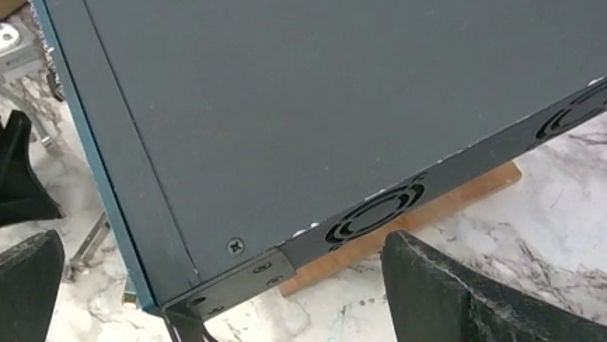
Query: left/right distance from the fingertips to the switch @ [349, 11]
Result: It comes to 4cm right.
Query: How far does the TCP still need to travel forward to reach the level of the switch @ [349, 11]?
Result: 8cm along the approach axis.
